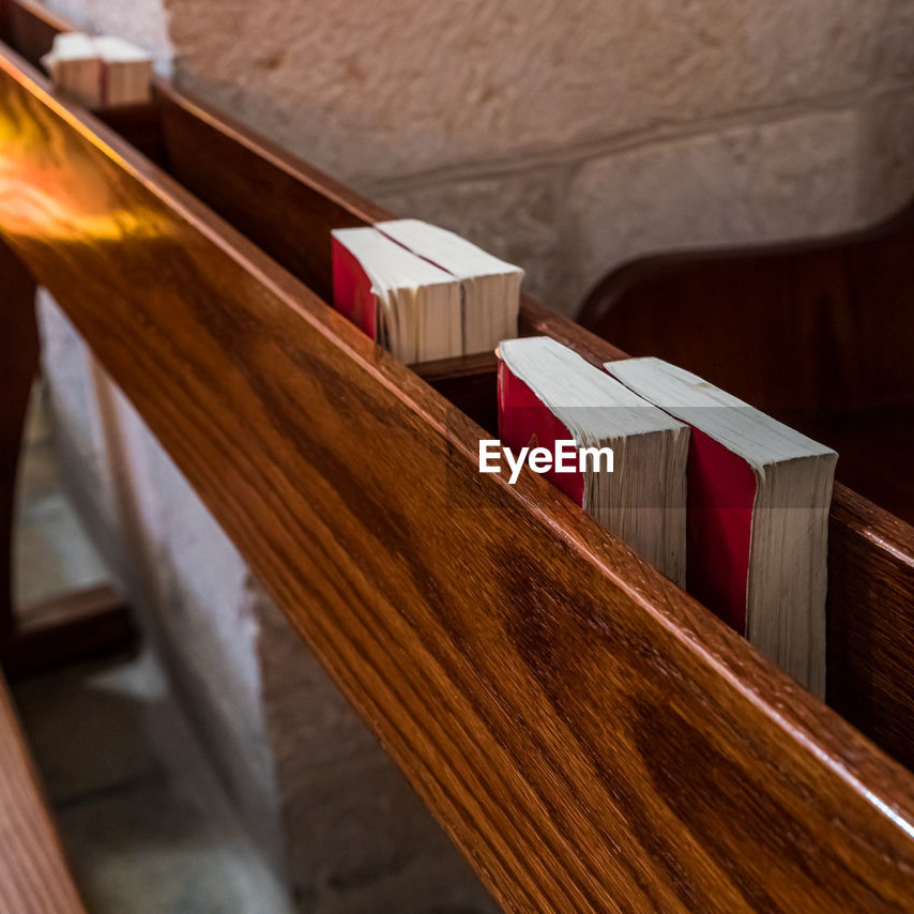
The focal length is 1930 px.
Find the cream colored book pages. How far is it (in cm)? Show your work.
Pixel: (773, 509)
Endpoints: (660, 360), (822, 690)
Apparent span = √((822 − 660)² + (690 − 360)²) = 368 px
Physical span ≈ 16.0 cm
Distance from the camera = focal length × physical span / apparent span = 1930 × 16.0 / 368 = 83.9 cm
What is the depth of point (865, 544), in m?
0.827
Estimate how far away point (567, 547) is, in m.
0.787
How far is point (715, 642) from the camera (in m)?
0.726
